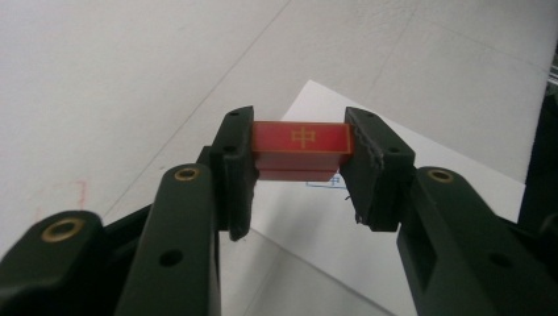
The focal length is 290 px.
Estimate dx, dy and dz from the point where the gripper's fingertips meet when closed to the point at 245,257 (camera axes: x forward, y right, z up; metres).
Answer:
(0.042, -0.022, -0.057)

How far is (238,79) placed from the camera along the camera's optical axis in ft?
0.65

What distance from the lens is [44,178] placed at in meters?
0.17

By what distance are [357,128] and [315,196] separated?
0.07 m

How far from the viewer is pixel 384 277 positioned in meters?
0.15

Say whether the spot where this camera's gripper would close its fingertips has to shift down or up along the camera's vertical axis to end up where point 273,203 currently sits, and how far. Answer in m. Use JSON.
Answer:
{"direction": "down", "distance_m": 0.030}

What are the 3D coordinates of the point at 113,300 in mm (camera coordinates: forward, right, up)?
(63, -37, -32)

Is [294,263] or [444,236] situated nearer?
[444,236]

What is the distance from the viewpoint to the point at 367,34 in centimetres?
22.1

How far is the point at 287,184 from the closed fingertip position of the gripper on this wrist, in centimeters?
6.3

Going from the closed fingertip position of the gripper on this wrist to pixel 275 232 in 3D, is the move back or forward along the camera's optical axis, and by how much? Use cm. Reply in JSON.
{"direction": "forward", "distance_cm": 4.8}

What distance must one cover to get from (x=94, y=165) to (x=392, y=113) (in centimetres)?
19.1

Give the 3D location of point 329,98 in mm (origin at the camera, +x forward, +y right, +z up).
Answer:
(195, 34, 41)

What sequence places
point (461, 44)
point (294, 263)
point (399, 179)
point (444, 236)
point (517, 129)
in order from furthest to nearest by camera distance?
point (461, 44)
point (517, 129)
point (294, 263)
point (399, 179)
point (444, 236)

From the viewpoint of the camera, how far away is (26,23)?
215 millimetres

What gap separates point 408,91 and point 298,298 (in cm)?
15.3

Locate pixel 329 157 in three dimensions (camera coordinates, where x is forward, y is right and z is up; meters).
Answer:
(0.104, 0.018, 0.000)

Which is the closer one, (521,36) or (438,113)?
(438,113)

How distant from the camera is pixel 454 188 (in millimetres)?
72

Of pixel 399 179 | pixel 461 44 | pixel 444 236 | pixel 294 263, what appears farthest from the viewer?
pixel 461 44

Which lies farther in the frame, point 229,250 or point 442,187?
point 229,250

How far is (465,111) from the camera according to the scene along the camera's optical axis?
0.19 m

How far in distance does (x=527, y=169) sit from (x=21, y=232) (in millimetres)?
296

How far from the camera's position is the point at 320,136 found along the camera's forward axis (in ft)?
0.34

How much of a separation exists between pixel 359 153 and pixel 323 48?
5.63 inches

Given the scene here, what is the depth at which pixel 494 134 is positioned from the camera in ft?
0.61
